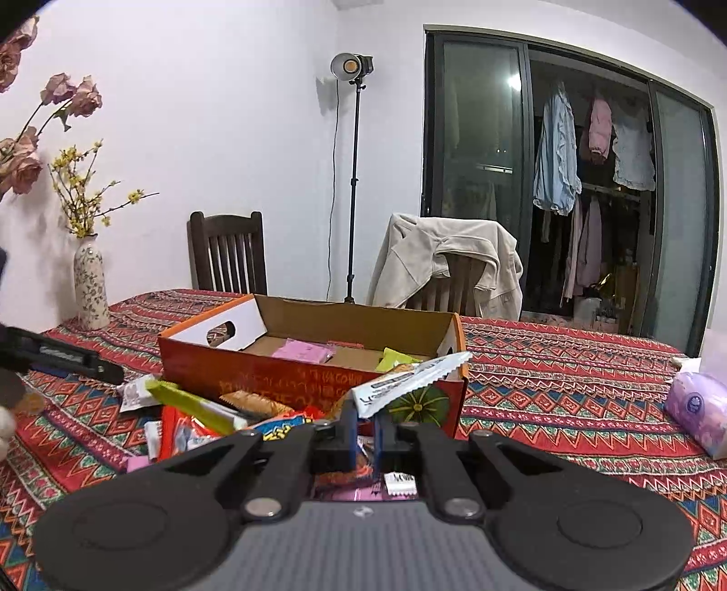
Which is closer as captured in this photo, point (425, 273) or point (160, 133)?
point (160, 133)

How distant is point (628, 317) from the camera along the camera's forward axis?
2.982 meters

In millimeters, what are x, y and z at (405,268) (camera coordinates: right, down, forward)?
(153, -220, 1232)

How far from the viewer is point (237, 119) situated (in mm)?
1047

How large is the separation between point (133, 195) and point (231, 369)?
1.853 ft

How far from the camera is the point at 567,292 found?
9.079 ft

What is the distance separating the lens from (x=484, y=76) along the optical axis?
163.4 cm

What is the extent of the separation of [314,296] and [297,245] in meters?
0.340

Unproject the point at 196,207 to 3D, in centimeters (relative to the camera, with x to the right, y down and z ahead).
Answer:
(-54.8, -39.2, 95.5)

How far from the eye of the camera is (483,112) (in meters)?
1.737

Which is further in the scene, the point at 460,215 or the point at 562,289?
the point at 562,289

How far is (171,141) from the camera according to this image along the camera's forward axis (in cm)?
77.9

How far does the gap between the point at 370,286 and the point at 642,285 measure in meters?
3.294

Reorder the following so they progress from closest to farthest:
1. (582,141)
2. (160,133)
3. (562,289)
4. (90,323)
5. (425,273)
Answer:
(90,323), (160,133), (425,273), (582,141), (562,289)

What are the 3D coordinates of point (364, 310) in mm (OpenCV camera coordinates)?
(0, -27, 504)

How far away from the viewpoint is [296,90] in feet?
4.559

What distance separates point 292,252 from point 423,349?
1262 mm

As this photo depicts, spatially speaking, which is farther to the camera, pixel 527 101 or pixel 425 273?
pixel 527 101

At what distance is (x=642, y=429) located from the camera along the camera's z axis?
28.9 cm

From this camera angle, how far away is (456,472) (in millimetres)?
68

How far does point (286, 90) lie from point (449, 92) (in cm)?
107.6

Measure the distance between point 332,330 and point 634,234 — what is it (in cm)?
397.4

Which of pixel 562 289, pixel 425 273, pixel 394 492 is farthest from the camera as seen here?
pixel 562 289
